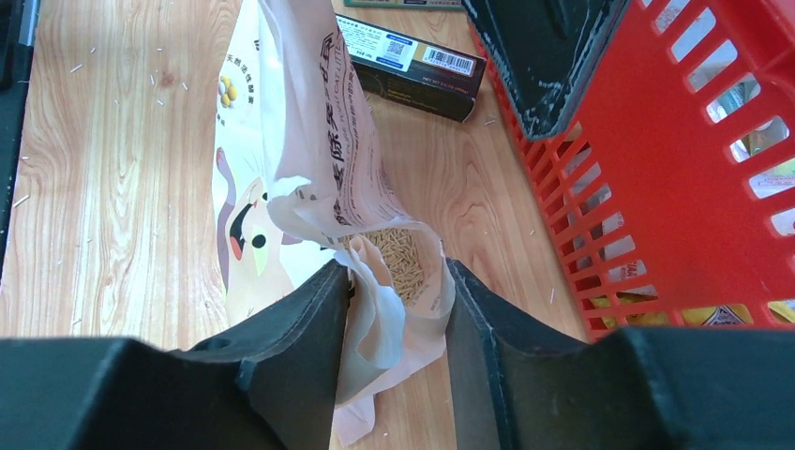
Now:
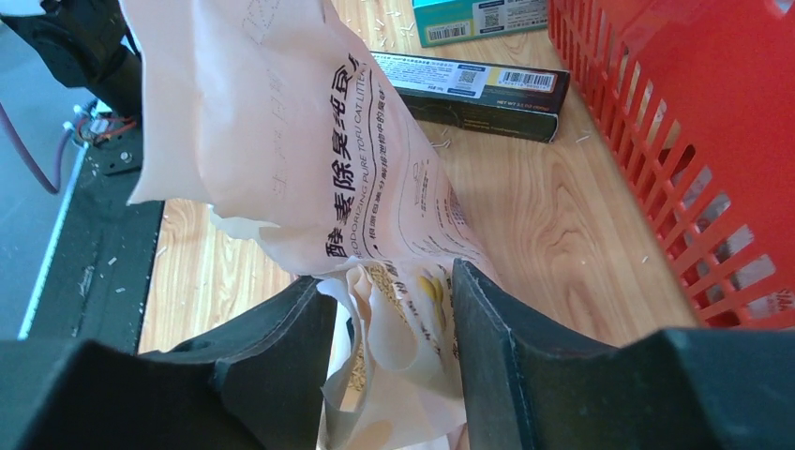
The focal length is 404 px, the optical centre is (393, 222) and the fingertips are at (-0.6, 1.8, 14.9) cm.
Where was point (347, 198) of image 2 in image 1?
[340, 169]
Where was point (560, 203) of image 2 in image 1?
[468, 179]
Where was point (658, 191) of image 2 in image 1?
[552, 178]
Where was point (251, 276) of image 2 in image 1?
[152, 233]
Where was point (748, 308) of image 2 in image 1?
[608, 274]
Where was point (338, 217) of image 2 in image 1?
[338, 187]
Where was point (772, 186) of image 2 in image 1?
[644, 186]
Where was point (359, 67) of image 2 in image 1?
[338, 35]
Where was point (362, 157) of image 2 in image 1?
[343, 128]
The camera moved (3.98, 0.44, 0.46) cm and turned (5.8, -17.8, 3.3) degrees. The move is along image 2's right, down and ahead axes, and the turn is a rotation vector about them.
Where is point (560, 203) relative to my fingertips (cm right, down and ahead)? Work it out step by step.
Match in image 1: (468, 179)
Lens distortion: small
Corrected for the turn = (468, 179) rotated by (-5.8, 17.8, -3.3) degrees = (608, 209)
Shift in x = 608 − 560 = 48 px
Pixels from centre = 608 − 393 = 215 px
Depth = (focal length × move right − pixels from centre × move ahead) ÷ shift = (404 × 3.98 − 215 × 0.46) ÷ 48 = (1607.92 − 98.9) ÷ 48 = 1509.02 ÷ 48 = 31.4 cm
Right of the camera = (x − centre x) × depth ÷ focal length = (560 − 393) × 31.4 ÷ 404 = 13.0 cm
Down from the camera = (y − centre y) × depth ÷ focal length = (203 − 222) × 31.4 ÷ 404 = -1.5 cm
Offset = (right, down, depth) − fingertips = (13.0, -1.5, 31.4) − (-0.6, 1.8, 14.9) = (13.6, -3.3, 16.5) cm
Is that point where the fingertips would close? no
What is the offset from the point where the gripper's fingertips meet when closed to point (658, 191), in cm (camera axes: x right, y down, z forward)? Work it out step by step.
Match in image 1: (552, 178)
Lens distortion: small
Corrected for the turn = (552, 178) rotated by (-5.8, 17.8, -3.3) degrees = (719, 200)
Shift in x = 719 − 658 = 61 px
Pixels from centre = 719 − 393 = 326 px
Depth = (focal length × move right − pixels from centre × move ahead) ÷ shift = (404 × 3.98 − 326 × 0.46) ÷ 61 = (1607.92 − 149.96) ÷ 61 = 1457.96 ÷ 61 = 23.9 cm
Right of the camera ≈ 15.9 cm
Down from the camera ≈ -1.9 cm
Offset = (right, down, depth) − fingertips = (15.9, -1.9, 23.9) − (-0.6, 1.8, 14.9) = (16.5, -3.7, 9.0) cm
Is that point where the fingertips would close? no
